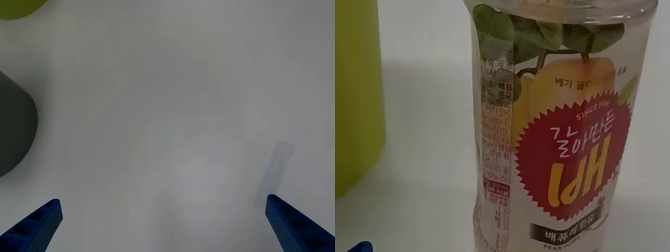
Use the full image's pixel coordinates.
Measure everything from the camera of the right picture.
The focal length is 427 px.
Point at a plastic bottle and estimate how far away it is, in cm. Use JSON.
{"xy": [560, 39], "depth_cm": 12.6}
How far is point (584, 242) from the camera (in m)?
0.19
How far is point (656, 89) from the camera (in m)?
0.37
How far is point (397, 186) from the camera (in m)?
0.26
